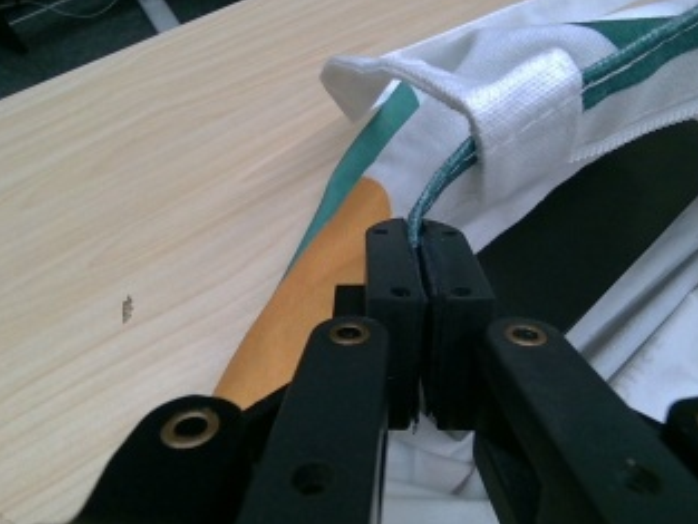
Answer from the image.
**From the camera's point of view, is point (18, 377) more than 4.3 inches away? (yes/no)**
Yes.

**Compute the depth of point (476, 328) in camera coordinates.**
About 3.2 inches.

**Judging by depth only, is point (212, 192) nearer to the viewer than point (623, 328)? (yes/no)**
No.

